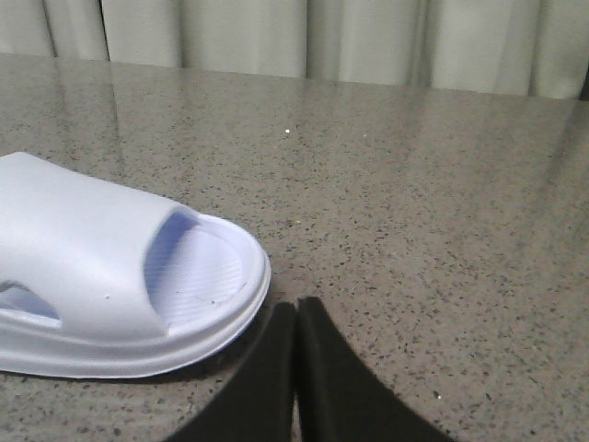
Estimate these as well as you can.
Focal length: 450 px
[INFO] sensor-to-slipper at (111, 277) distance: 0.159 metres
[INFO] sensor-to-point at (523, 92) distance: 0.580 metres
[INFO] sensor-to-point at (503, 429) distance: 0.164 metres
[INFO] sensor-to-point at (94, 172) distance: 0.313 metres
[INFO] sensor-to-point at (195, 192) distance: 0.301 metres
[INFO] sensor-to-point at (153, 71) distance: 0.552 metres
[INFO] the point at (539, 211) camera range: 0.321 metres
